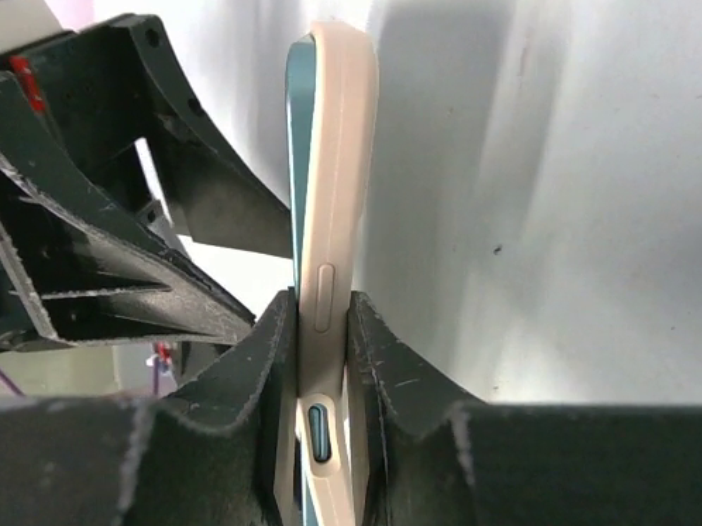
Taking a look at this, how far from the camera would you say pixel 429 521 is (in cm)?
4.8

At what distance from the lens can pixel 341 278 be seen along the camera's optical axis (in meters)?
0.123

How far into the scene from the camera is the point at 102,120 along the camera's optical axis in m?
0.214

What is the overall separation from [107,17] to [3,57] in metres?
0.439

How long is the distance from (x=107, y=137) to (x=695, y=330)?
0.209 meters

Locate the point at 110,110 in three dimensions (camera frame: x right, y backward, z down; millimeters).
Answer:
(-98, -217, -62)

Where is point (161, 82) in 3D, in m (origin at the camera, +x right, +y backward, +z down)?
(-0.078, -0.219, -0.074)

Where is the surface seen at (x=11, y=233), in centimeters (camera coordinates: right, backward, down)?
(-11.5, -18.1, -1.0)

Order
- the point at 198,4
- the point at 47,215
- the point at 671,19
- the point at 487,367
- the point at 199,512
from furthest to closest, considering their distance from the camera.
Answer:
1. the point at 198,4
2. the point at 47,215
3. the point at 487,367
4. the point at 671,19
5. the point at 199,512

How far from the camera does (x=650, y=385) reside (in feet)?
0.405

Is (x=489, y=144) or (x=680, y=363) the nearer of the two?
(x=680, y=363)

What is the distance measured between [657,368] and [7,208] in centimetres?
19.4

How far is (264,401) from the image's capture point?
7.8 cm

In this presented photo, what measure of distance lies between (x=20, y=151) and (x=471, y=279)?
14.4 centimetres

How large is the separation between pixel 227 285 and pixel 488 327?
23.4 centimetres

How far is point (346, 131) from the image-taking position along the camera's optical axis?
0.110 m

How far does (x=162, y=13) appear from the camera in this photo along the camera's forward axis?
38.8 centimetres

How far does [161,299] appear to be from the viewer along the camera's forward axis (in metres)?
0.196

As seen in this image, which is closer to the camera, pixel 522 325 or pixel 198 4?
pixel 522 325

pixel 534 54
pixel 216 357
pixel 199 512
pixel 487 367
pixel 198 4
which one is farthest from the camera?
pixel 216 357

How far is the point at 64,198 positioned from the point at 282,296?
3.49 inches

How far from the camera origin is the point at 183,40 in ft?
1.170

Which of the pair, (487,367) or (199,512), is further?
(487,367)
